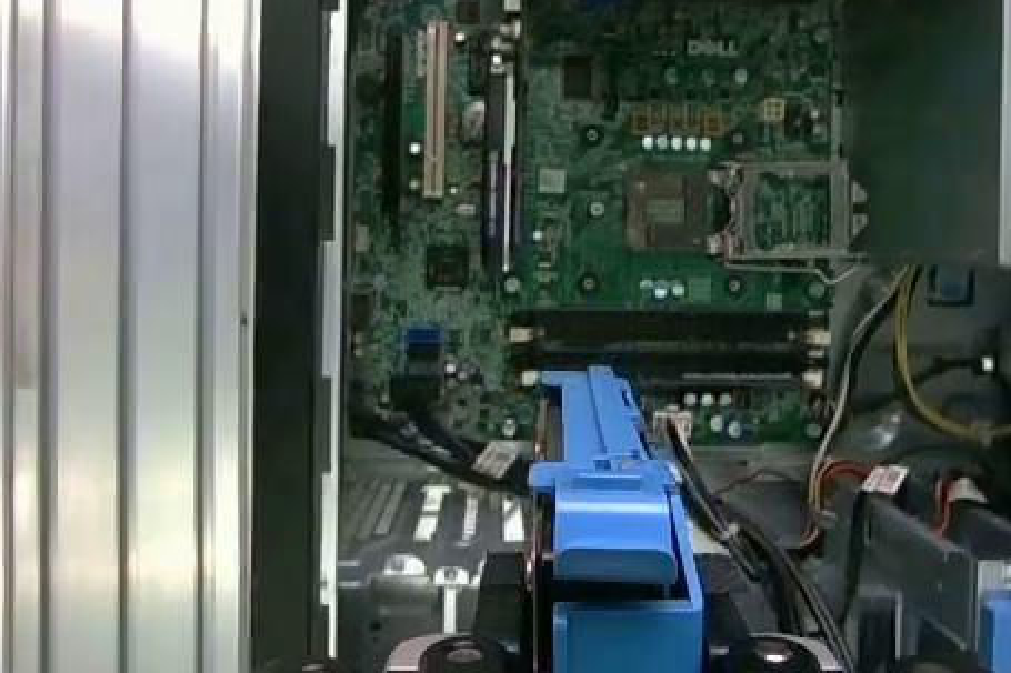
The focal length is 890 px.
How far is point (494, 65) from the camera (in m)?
0.379
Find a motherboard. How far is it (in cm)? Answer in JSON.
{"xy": [592, 185], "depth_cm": 44.6}
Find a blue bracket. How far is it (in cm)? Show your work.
Pixel: (627, 647)
Edge pixels: (555, 580), (697, 570)
Size in the image = sqrt((697 - 555)^2 + (580 - 570)^2) = 142 px
Physical size: about 2.1 cm
Depth = focal length * physical size / size in the image = 890 * 2.1 / 142 = 13.2 cm
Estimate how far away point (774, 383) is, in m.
0.449
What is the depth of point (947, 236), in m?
0.350
